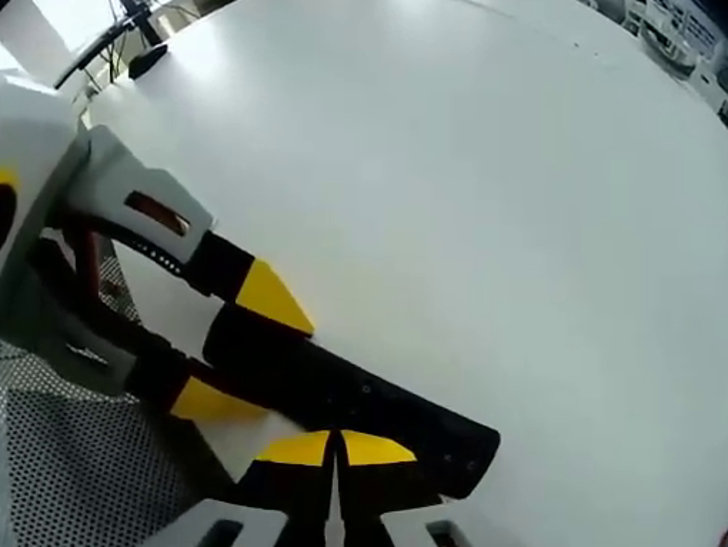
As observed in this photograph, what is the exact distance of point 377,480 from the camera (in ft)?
0.234

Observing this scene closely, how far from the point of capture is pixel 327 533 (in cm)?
10.9

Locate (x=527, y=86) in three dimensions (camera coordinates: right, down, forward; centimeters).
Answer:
(15.8, -17.8, 21.3)

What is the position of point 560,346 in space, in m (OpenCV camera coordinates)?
(0.107, 0.036, 0.134)

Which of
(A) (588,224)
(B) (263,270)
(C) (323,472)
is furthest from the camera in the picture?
(A) (588,224)

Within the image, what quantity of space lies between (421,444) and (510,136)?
208mm

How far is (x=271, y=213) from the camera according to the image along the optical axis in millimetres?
178

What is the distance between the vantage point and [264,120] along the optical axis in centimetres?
21.6

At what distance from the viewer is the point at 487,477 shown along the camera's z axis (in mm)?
113

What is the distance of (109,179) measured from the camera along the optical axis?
0.081 m

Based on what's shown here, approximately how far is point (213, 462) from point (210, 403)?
44 millimetres

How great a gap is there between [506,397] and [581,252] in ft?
0.334

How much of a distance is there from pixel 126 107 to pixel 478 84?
468 millimetres

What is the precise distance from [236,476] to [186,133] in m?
0.284

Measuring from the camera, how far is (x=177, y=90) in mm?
274

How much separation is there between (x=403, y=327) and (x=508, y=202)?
10.2 cm

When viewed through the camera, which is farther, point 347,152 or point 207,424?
point 347,152

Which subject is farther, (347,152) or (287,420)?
(347,152)

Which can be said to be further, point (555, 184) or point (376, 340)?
point (555, 184)

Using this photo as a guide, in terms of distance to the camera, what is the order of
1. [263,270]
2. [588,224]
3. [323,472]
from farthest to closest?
[588,224], [263,270], [323,472]

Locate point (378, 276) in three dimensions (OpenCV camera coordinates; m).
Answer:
(0.008, 0.001, 0.157)

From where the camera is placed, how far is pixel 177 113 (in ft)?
0.813

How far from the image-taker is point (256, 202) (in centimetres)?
18.3
